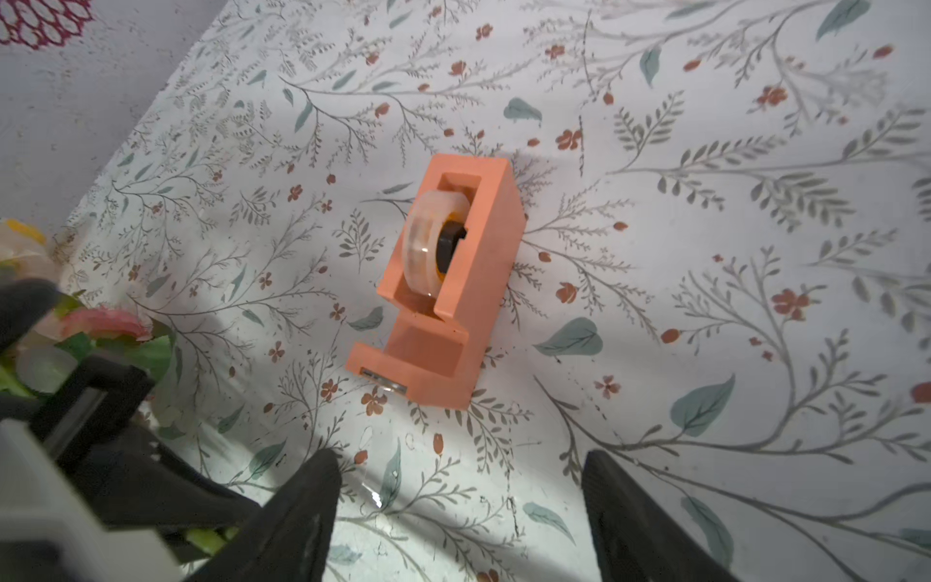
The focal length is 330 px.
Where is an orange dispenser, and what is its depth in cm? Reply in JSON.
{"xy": [451, 263], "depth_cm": 14.7}
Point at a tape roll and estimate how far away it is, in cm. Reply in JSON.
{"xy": [438, 207], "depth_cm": 14.6}
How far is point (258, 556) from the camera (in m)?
0.060
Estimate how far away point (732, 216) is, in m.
0.169
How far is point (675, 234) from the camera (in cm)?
17.5
